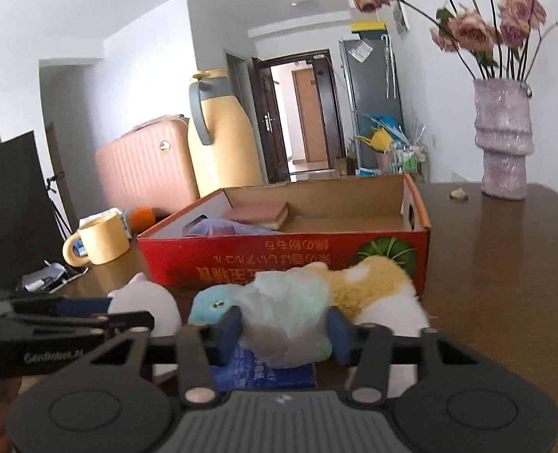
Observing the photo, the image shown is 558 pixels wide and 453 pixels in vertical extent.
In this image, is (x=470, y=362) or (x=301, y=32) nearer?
(x=470, y=362)

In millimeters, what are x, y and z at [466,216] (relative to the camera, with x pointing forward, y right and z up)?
(392, 306, 21)

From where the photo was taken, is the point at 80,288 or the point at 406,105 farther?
the point at 406,105

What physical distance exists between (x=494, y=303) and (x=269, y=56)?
5063 mm

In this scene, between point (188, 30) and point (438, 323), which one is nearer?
point (438, 323)

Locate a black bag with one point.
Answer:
(10, 207)

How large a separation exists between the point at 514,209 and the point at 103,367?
0.582 meters

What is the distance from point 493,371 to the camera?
56 millimetres

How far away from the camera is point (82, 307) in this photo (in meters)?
0.179

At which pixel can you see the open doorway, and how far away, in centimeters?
(303, 115), 484.2 centimeters

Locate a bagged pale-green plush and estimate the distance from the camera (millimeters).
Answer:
(288,313), 143 millimeters

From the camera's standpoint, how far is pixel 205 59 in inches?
106.49

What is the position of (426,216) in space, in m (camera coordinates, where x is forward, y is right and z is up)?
(0.237, 0.136, 0.010)

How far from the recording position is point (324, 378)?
0.586 feet

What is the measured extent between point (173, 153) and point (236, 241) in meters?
0.423

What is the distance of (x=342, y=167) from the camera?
13.168ft

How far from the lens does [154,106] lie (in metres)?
2.791

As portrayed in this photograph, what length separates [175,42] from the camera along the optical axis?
246.0 centimetres

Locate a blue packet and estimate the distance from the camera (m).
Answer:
[261, 376], 0.159 m

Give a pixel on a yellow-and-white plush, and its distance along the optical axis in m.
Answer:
[376, 291], 0.179 m

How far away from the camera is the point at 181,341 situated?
8.7cm

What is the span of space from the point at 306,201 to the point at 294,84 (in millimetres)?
4906
